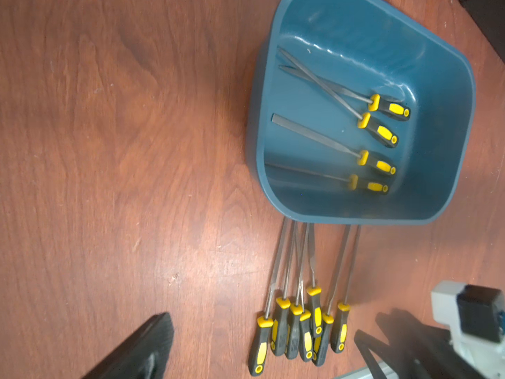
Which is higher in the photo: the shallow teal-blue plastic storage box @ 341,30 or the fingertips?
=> the shallow teal-blue plastic storage box @ 341,30
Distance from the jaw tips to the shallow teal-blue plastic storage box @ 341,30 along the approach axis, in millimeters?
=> 188 mm
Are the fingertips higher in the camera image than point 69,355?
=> yes
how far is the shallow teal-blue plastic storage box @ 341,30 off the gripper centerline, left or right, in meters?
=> right 0.054 m
